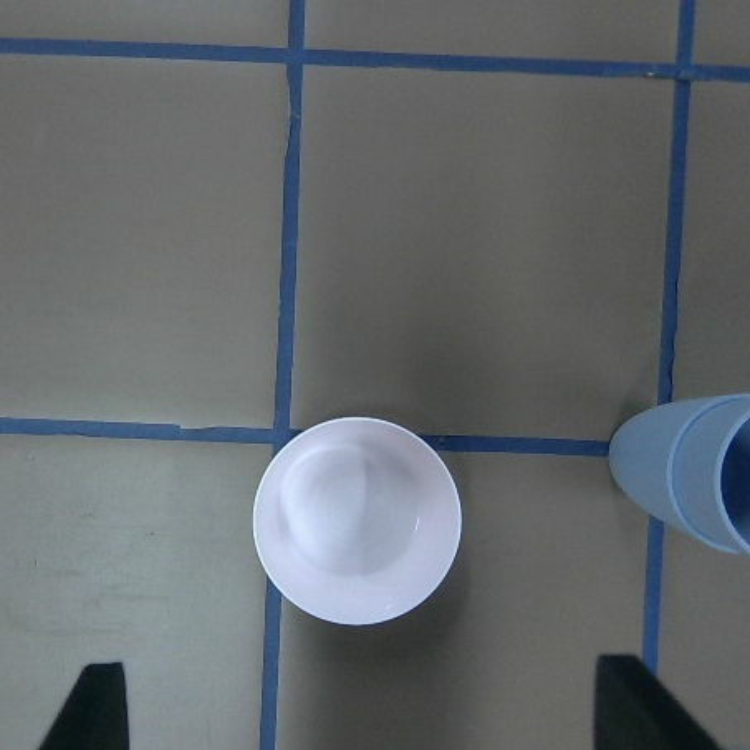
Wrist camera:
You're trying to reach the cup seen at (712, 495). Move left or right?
right
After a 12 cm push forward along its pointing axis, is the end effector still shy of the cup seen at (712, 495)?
yep
